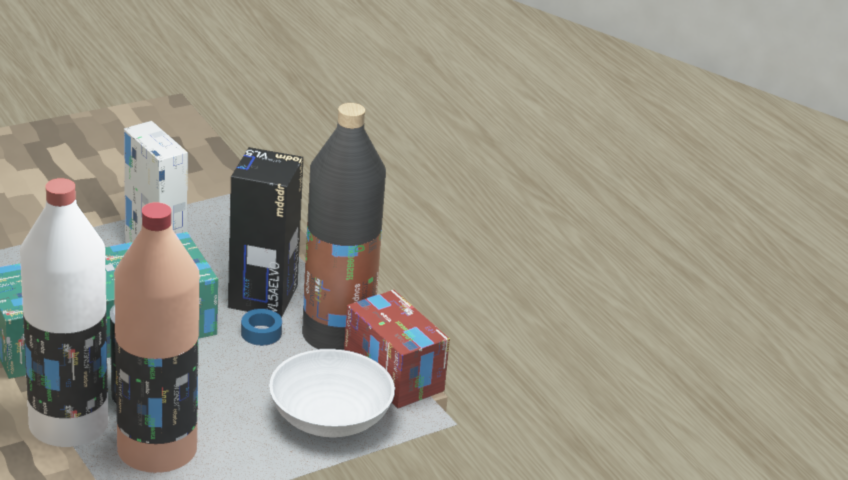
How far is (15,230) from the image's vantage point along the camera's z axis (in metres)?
2.435

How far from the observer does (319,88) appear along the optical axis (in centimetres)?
475.3

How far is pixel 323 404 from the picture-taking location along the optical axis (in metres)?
2.173

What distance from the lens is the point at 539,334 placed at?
12.897 feet

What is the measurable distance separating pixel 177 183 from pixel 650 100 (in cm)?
269.7

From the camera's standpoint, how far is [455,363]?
12.547 feet

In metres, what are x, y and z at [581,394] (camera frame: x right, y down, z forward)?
(0.315, 0.309, 3.769)

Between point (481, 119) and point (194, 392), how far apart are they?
8.907ft

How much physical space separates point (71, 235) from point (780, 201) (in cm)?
277.9

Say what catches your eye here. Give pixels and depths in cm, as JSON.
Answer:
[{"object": "box", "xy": [264, 230], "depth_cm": 225.1}]

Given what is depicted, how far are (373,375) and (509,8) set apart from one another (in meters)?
3.153

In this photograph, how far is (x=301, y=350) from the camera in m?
2.263

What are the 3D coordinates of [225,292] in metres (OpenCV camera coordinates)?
(-0.248, 0.065, 2.353)

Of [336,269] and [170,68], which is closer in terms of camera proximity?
[336,269]

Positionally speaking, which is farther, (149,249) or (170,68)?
(170,68)

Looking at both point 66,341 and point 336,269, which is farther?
point 336,269

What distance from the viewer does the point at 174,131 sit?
2.677m

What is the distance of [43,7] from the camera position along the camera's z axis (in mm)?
5013
